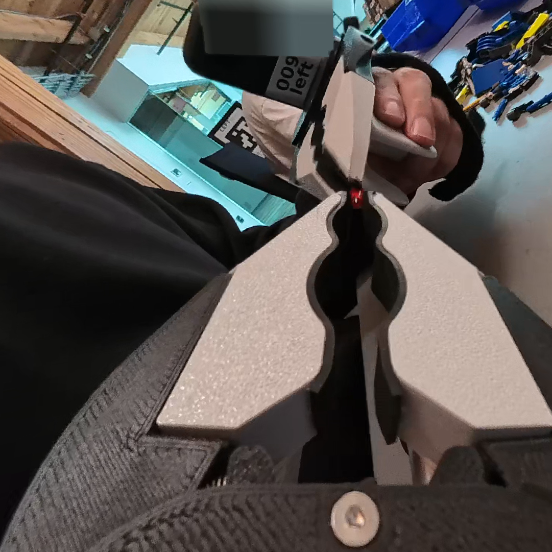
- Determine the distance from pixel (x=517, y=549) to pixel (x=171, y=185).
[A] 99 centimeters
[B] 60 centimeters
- A
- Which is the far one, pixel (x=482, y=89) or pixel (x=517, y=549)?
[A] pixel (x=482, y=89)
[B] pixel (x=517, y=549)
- A
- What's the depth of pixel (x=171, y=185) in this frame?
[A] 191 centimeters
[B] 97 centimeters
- B
